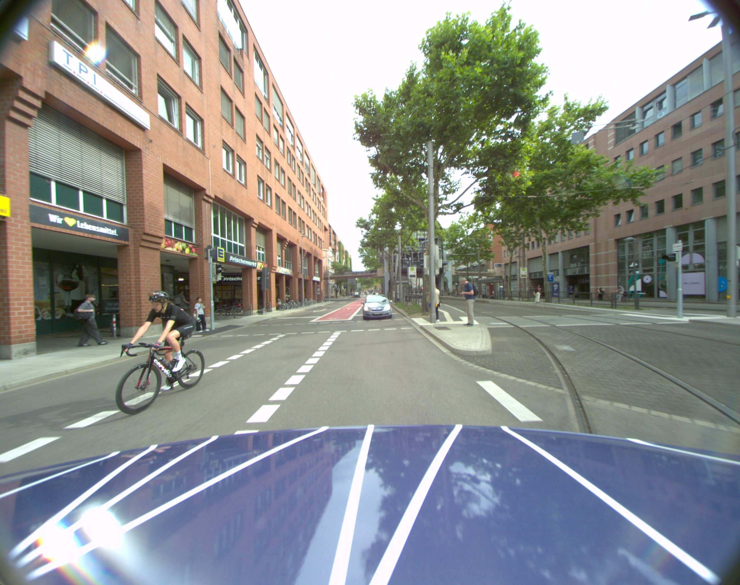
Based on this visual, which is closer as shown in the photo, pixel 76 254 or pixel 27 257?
pixel 27 257

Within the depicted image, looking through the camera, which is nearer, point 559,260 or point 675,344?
point 675,344

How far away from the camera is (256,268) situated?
800 inches

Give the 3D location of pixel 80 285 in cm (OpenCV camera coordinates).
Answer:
(-1339, -45, 1196)

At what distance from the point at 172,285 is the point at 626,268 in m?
42.4

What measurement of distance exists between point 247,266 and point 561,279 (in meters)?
41.0

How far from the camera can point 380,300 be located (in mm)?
17121

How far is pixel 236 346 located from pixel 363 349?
16.1 ft

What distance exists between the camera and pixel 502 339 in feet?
28.7

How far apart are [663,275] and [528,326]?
25.8 metres

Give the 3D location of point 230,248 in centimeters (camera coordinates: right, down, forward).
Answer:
(-963, -321, 1778)

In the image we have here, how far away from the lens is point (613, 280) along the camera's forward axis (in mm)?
29305

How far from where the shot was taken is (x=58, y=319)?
36.5ft

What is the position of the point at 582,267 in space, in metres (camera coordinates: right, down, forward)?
(27.84, -3.68, 34.26)

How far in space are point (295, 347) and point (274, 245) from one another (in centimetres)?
1735

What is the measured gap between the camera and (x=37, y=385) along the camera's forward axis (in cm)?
553

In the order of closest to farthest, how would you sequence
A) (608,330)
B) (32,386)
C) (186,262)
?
(32,386)
(608,330)
(186,262)

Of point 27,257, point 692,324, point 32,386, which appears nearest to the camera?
point 32,386

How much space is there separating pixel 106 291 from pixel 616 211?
44.4m

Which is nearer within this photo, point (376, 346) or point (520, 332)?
point (376, 346)

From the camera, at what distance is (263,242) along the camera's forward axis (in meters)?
23.0

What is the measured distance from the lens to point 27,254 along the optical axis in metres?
7.21

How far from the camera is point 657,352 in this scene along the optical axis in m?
6.35
